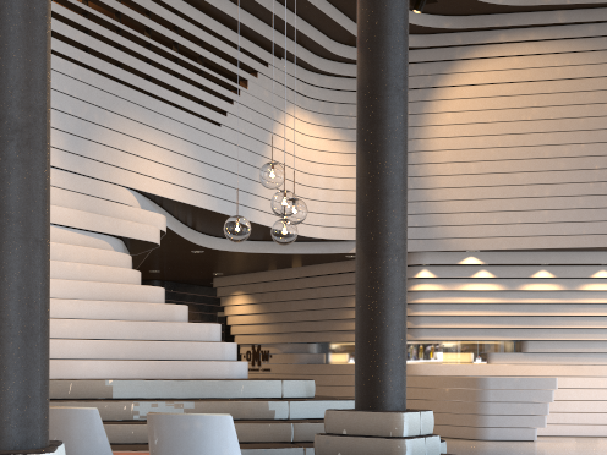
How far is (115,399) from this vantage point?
919 centimetres

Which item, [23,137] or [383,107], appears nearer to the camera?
[23,137]

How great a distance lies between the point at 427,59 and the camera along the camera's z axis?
16096mm

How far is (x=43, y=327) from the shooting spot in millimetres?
3911

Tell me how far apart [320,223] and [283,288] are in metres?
3.11

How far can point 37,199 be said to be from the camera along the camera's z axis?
3934mm

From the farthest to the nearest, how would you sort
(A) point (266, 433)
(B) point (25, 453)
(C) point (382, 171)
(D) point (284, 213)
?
(A) point (266, 433)
(C) point (382, 171)
(D) point (284, 213)
(B) point (25, 453)

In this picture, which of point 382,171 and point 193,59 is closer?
point 382,171

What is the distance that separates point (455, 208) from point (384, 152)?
8.01 meters

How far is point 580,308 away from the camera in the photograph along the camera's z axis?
16.4m

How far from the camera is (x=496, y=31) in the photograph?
15934 mm

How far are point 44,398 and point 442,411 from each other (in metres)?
12.6

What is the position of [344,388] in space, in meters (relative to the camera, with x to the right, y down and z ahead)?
(0.67, 2.62, 17.57)

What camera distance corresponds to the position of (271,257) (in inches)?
655

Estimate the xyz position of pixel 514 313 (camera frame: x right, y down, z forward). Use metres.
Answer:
(3.11, 1.30, 16.36)

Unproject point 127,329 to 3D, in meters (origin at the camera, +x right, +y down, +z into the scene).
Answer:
(-1.58, 0.91, 9.61)

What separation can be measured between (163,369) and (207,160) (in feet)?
12.9

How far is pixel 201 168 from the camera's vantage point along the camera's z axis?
1274cm

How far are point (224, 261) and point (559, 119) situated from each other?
5.35m

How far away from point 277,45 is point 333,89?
1.79 m

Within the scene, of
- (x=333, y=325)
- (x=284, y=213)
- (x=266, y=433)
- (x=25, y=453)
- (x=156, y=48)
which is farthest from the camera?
(x=333, y=325)

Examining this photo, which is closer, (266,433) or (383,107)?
(383,107)

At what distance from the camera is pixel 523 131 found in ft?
51.9
